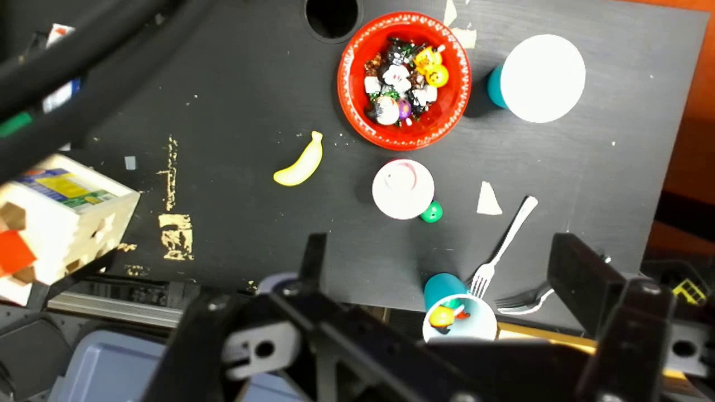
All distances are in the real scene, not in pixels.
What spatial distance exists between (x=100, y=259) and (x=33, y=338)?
0.433ft

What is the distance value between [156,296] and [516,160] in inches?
24.06

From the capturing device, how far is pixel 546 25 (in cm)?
57.7

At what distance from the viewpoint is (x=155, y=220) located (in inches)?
25.04

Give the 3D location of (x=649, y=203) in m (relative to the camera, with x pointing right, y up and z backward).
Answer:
(0.446, -0.002, -0.633)

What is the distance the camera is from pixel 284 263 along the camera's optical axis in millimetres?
651

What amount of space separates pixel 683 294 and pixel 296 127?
156.1cm

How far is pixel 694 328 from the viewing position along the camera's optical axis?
110 millimetres

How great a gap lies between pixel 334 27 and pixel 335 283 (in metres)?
0.39

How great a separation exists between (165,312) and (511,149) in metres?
0.58

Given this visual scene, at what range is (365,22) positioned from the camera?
1.881 ft

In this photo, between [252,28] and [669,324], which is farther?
[252,28]

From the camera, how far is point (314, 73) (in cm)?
58.9

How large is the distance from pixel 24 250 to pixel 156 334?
0.640ft

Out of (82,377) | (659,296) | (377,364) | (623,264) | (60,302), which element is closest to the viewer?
(377,364)

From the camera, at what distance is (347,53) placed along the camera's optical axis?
1.751 ft

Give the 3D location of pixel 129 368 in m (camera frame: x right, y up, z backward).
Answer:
(-0.315, -0.228, -0.562)

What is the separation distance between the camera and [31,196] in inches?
19.25

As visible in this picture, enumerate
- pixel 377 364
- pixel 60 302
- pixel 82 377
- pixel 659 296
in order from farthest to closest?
pixel 60 302, pixel 82 377, pixel 659 296, pixel 377 364

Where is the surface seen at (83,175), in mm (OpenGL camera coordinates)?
(-406, 40, -602)

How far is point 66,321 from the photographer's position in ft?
1.92

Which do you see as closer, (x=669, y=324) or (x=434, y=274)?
(x=669, y=324)

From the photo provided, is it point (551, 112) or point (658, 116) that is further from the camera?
point (658, 116)
